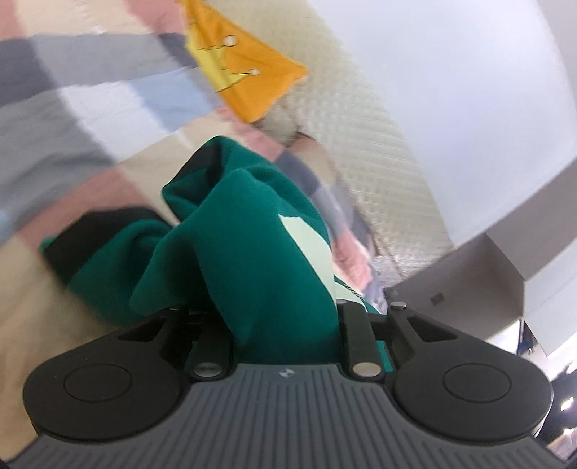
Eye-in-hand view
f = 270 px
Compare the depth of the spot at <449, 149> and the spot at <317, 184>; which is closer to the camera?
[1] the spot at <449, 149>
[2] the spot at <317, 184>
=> 2
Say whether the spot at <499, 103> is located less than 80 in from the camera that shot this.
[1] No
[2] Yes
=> 2
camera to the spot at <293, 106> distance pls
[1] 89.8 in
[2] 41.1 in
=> 2
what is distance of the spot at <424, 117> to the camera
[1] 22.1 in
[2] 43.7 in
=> 2
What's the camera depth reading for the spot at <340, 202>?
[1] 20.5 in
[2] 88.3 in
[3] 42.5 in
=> 3
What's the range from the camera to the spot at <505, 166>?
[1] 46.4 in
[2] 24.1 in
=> 1
